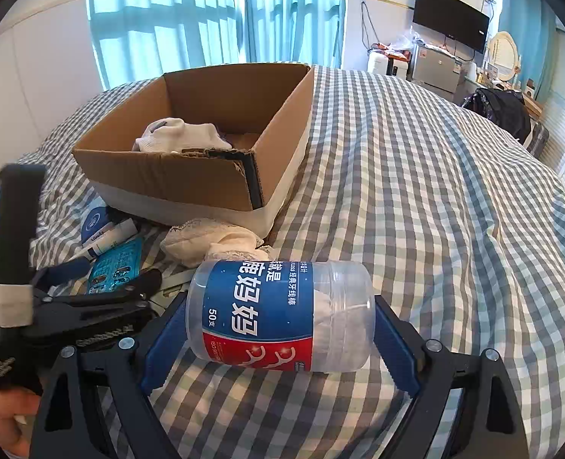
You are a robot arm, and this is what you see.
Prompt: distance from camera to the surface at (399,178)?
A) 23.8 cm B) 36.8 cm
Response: A

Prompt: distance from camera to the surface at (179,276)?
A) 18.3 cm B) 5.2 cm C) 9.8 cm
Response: A

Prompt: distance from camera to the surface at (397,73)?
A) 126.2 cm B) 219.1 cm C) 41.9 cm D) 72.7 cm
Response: A

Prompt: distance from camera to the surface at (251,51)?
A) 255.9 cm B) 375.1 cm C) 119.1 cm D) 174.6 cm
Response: D

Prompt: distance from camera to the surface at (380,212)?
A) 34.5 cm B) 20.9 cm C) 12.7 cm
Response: B

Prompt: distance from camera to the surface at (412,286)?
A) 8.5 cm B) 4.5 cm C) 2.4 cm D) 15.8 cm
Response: D

